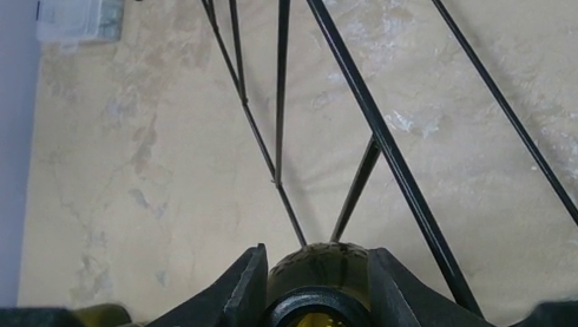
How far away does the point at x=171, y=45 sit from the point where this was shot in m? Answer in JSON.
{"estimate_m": 0.572}
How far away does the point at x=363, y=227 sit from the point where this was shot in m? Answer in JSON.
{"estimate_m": 0.405}
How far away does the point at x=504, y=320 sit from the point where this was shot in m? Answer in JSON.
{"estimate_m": 0.332}
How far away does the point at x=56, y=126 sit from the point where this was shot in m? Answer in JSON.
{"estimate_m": 0.739}
